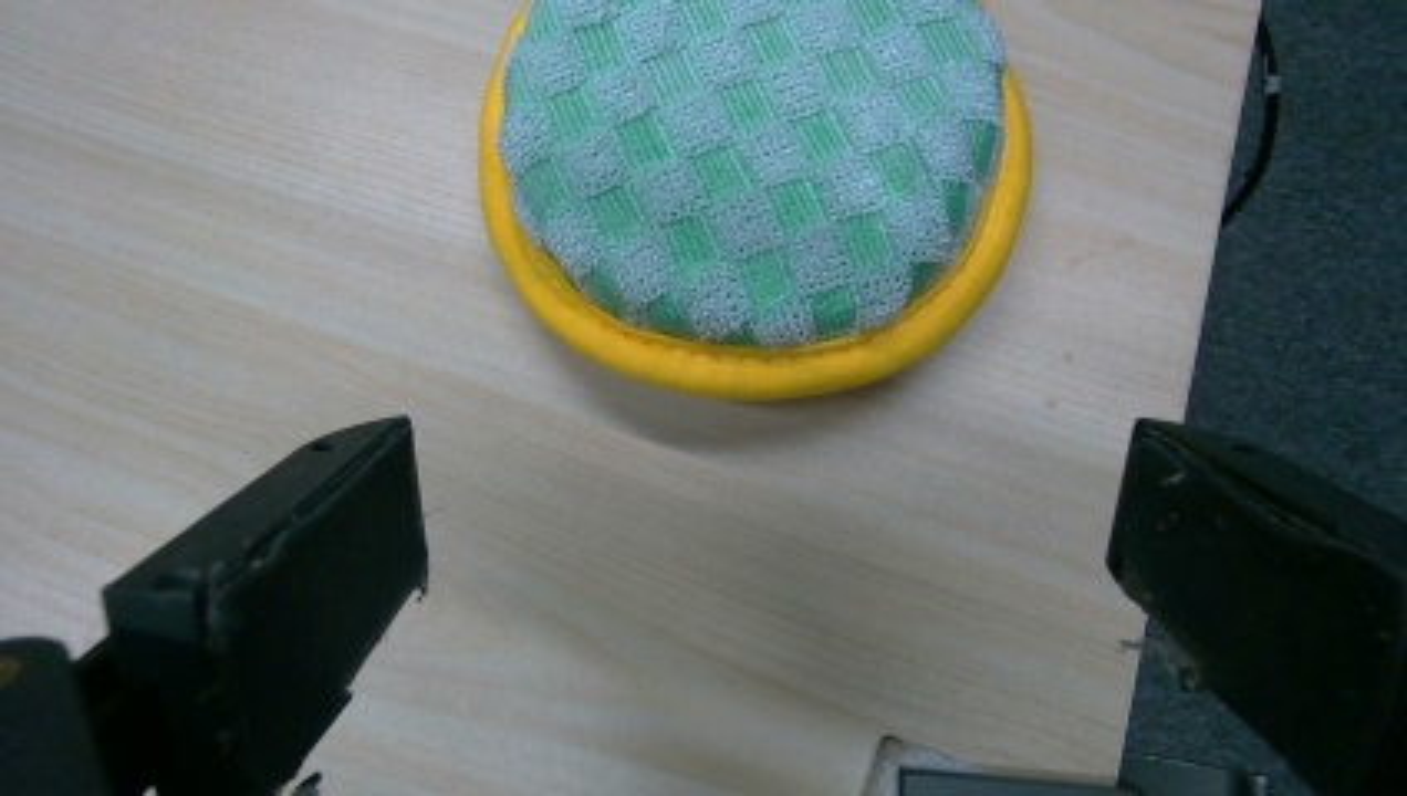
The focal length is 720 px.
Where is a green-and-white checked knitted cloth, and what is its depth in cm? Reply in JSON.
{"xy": [748, 140], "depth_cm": 14.1}
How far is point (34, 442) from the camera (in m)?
0.16
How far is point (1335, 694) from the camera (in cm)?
6.1
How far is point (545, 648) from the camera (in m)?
0.15
